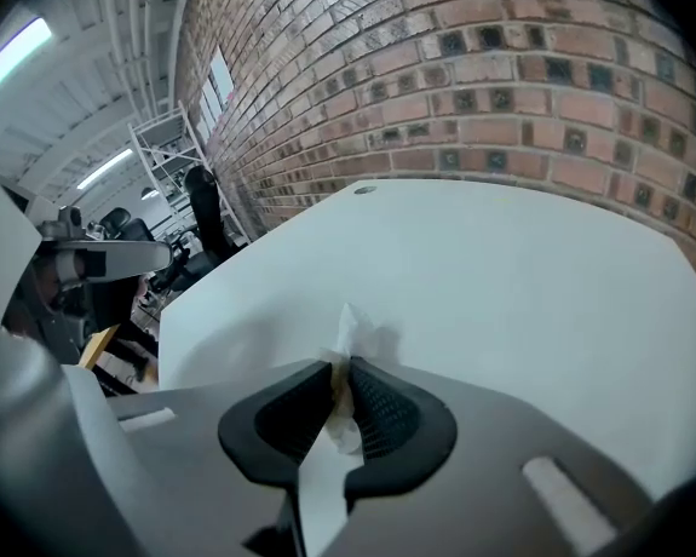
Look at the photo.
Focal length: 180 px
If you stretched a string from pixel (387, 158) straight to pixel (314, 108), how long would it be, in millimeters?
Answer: 301 mm
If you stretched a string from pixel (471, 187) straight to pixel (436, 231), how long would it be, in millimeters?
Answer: 194 mm
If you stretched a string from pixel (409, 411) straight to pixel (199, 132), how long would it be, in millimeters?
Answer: 2389 mm
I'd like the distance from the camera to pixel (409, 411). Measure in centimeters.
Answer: 6.3 cm
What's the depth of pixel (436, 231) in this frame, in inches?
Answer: 8.8 in
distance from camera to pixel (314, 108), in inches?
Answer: 17.0 in
